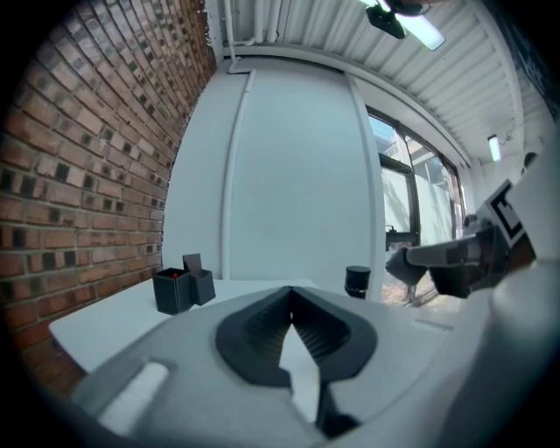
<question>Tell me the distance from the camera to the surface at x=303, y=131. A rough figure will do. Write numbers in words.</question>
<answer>Seventy-five centimetres.</answer>
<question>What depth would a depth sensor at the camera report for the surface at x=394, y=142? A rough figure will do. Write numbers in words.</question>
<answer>One hundred twenty-two centimetres.</answer>
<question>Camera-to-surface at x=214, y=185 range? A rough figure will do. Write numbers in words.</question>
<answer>Sixty-five centimetres.</answer>
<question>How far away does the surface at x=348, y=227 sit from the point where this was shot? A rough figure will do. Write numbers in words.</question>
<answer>Seventy-three centimetres.</answer>
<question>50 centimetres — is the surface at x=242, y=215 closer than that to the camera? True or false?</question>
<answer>False.</answer>
